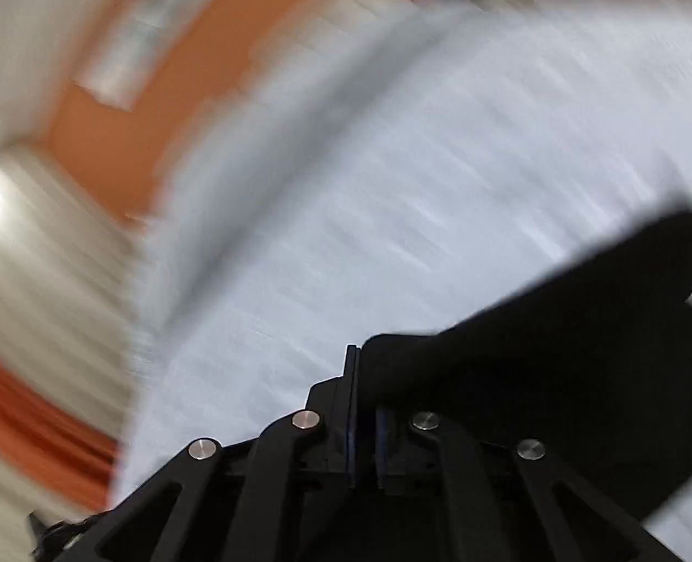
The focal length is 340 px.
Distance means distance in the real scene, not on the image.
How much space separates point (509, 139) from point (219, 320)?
2.154 feet

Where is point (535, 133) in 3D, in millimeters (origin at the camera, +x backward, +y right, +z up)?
(-284, 193, 152)

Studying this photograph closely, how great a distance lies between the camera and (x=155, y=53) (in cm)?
144.2

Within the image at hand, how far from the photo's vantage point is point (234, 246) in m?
0.931

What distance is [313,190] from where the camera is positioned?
2.464 ft

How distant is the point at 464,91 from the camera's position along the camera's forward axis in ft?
1.580

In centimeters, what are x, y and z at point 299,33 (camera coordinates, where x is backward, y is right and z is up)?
(-134.6, -25.2, 122.7)

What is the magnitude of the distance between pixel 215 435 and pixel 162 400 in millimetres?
435

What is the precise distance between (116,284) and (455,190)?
2.235m

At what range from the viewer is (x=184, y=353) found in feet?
2.642

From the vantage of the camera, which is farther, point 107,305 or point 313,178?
point 107,305

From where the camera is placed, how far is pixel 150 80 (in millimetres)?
1538

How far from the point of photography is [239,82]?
1.611 meters

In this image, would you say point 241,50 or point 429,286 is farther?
point 241,50

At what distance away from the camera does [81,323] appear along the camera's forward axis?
151.1 centimetres

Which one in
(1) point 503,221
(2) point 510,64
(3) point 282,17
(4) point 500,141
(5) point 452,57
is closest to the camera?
(1) point 503,221

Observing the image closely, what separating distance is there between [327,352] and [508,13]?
91.7cm

